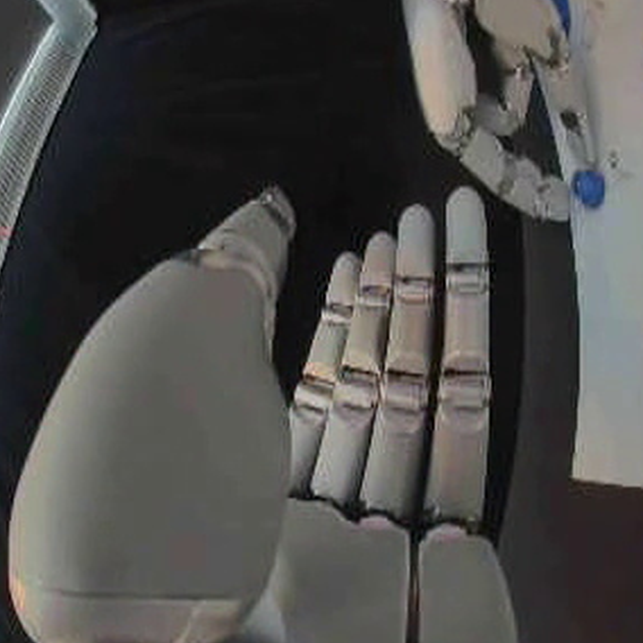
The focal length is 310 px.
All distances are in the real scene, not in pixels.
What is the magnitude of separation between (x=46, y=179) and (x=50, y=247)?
0.315 m

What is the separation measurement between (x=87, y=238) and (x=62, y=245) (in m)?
0.117

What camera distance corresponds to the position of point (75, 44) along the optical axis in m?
0.890

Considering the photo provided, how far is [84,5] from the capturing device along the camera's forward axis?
856mm

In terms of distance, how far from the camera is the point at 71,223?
0.672 meters

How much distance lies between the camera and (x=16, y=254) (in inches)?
27.18

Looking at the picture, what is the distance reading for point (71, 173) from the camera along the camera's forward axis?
0.732 meters

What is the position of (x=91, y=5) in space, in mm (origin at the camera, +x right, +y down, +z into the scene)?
(-1035, -1288, 893)

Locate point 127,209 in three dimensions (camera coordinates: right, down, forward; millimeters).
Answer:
(-483, -236, 651)

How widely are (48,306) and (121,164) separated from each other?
39.4cm

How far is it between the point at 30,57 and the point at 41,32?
126mm

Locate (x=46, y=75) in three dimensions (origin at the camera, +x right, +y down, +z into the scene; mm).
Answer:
(-1116, -878, 776)

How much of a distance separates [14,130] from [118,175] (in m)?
0.681

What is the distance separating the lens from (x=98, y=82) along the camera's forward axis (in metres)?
0.852

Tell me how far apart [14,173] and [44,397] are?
2.640ft

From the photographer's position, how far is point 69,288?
0.615 metres

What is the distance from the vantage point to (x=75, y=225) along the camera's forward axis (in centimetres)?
66.6

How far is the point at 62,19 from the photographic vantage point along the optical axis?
2.534 feet
